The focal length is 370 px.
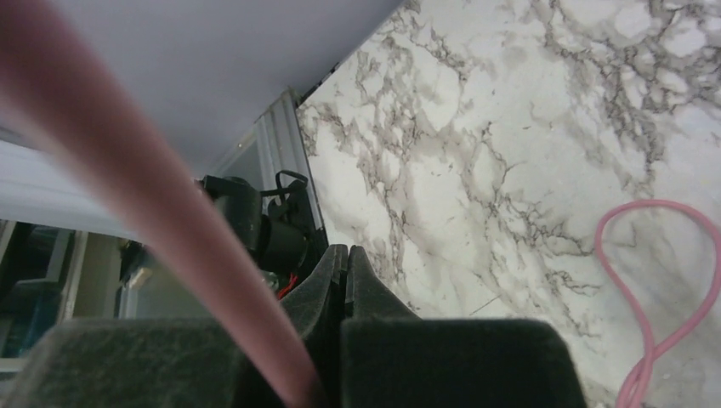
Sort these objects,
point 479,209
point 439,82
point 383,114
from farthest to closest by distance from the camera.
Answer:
point 383,114
point 439,82
point 479,209

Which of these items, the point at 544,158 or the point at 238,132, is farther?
the point at 238,132

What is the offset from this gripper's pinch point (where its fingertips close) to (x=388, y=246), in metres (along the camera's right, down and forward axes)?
(0.032, 0.023, 0.230)

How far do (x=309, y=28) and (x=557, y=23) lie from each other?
1.114ft

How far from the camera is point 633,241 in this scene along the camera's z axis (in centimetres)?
24.7

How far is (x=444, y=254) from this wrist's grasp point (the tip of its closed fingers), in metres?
0.204

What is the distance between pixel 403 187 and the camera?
391 mm

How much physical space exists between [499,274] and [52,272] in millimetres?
2201

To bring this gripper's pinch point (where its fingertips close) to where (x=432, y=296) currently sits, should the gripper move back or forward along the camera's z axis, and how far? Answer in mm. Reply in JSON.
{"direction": "forward", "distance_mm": 181}

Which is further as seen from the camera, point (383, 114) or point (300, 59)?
point (300, 59)

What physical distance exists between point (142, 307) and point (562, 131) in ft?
2.525

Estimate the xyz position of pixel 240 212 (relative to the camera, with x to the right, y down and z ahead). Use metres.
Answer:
(-0.119, 0.006, 0.359)

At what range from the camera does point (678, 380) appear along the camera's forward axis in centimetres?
21.3

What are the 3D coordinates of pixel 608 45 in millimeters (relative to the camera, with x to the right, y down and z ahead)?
(201, -132, 299)

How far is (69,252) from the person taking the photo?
188.9 centimetres

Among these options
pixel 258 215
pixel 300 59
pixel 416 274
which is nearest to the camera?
pixel 416 274

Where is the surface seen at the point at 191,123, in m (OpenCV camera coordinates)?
(-0.284, -0.137, 0.610)

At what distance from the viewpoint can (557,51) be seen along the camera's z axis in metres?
0.325

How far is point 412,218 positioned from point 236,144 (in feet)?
1.386

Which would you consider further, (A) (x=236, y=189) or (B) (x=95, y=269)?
(B) (x=95, y=269)

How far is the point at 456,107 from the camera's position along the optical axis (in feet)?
1.243

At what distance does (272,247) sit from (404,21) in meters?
0.332

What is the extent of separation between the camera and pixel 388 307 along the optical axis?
0.083 m

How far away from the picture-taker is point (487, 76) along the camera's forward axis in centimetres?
36.6

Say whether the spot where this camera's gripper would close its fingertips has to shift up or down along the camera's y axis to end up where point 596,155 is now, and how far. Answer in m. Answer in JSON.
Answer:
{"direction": "up", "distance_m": 0.058}

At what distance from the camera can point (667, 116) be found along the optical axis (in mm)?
257

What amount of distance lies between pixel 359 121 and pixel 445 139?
0.448 ft
